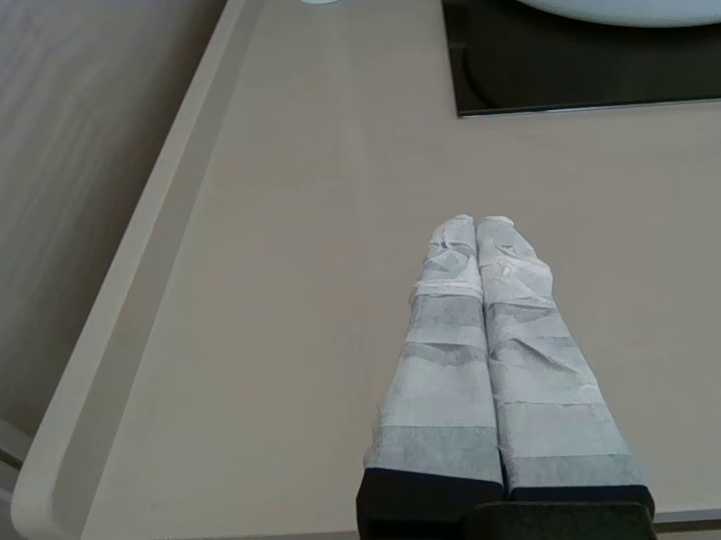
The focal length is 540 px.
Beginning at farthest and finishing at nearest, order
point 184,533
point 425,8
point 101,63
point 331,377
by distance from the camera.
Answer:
point 425,8
point 101,63
point 331,377
point 184,533

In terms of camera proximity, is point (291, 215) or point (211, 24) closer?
point (291, 215)

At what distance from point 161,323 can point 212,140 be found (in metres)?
0.15

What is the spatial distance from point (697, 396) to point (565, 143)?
0.613 ft

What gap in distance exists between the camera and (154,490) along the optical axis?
0.25 m

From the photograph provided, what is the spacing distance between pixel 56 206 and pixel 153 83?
146mm

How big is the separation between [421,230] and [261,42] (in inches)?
10.84

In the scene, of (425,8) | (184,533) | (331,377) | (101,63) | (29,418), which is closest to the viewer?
(184,533)

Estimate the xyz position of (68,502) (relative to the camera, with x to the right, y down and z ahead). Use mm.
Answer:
(-119, 96, 239)

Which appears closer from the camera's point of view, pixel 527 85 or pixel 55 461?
pixel 55 461

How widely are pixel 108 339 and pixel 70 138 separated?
0.14 meters

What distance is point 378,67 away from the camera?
44.0cm

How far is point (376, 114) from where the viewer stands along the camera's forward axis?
15.73 inches

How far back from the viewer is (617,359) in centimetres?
24.7

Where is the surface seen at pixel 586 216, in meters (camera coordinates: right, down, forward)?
(0.134, -0.032, 0.306)

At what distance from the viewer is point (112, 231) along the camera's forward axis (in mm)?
376

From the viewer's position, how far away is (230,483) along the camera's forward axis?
0.804ft

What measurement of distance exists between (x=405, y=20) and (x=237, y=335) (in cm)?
33.6

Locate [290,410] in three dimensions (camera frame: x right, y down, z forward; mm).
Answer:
(-32, 66, 262)

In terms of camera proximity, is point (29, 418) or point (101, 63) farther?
point (101, 63)

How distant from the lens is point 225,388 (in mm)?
276

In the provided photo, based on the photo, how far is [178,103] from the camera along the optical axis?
46.1 centimetres

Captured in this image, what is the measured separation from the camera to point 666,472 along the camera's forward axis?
21.1cm
